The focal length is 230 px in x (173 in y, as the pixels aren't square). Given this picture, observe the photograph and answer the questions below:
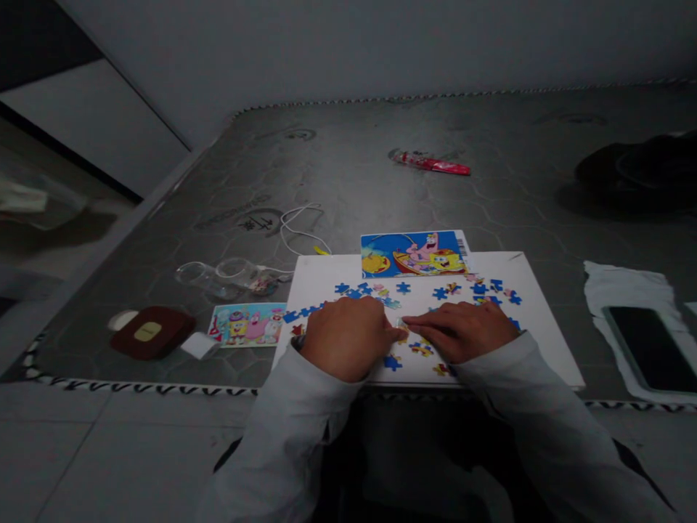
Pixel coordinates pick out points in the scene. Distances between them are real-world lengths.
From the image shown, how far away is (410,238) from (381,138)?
2.404ft

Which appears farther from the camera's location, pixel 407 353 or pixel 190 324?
pixel 190 324

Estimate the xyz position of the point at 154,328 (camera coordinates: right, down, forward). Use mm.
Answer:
(-356, 164, 436)

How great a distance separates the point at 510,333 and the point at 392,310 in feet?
0.435

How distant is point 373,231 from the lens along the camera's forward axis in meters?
0.545

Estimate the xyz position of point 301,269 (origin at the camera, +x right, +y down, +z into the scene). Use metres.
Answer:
(-0.071, 0.017, 0.351)

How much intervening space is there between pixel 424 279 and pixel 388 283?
0.168 feet

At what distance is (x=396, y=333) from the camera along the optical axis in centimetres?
25.0

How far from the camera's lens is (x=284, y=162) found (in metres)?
0.792

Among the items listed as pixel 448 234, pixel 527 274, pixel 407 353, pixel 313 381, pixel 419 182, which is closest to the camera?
pixel 313 381

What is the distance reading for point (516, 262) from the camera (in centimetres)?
30.6

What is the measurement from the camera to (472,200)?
0.577 m

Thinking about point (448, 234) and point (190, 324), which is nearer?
point (448, 234)

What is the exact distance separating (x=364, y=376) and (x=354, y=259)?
217mm

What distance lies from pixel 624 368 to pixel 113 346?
86.3cm

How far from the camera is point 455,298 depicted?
292mm

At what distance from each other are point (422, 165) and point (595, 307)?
0.606 meters

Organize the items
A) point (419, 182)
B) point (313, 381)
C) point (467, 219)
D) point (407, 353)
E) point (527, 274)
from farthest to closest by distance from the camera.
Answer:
point (419, 182), point (467, 219), point (527, 274), point (407, 353), point (313, 381)

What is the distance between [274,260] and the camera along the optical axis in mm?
533

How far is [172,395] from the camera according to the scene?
39.0cm

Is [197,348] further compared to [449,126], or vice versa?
[449,126]

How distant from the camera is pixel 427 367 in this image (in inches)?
9.76

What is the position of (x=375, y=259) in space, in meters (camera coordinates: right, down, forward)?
(0.043, -0.004, 0.342)
